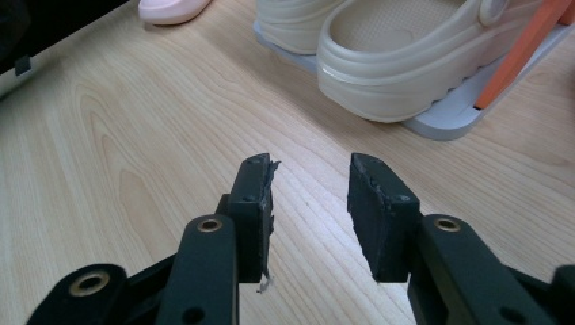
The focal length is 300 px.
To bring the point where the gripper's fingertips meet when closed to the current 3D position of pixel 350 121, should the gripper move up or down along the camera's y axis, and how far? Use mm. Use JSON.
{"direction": "up", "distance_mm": 39}

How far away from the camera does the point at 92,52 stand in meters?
0.391

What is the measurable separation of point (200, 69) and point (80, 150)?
142 mm

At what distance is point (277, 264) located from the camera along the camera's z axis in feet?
0.599

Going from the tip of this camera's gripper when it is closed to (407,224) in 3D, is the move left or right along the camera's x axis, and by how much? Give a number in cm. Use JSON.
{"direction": "right", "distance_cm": 2.2}

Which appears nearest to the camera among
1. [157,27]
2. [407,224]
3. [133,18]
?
[407,224]

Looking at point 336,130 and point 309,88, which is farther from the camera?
point 309,88

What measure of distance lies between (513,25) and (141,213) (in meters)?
0.296

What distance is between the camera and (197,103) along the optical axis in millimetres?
284

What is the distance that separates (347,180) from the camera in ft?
0.666

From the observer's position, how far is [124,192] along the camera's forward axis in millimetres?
243

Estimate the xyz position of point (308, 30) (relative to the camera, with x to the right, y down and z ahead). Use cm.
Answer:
(1.8, -11.0, 24.4)

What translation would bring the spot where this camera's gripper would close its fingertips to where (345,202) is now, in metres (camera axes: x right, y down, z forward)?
(0.030, 0.020, 0.082)

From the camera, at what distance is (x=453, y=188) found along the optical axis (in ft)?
0.602

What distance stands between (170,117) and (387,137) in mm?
198

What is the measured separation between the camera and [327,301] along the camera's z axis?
0.540 feet

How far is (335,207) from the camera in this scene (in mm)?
194

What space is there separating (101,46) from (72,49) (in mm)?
53

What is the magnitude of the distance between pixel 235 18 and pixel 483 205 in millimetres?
325

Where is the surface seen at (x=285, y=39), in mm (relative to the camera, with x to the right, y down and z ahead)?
(-1, -106, 254)

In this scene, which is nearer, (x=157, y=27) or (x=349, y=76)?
(x=349, y=76)

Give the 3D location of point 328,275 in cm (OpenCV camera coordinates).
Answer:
(2.5, 6.6, 17.2)

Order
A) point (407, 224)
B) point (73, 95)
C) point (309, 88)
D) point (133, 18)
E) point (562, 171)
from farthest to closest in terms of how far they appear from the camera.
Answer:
point (133, 18), point (73, 95), point (309, 88), point (562, 171), point (407, 224)

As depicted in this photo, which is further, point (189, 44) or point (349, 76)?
point (189, 44)

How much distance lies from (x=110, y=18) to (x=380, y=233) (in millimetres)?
519

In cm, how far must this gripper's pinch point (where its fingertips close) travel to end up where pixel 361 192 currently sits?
2.5

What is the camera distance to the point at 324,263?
17.6 cm
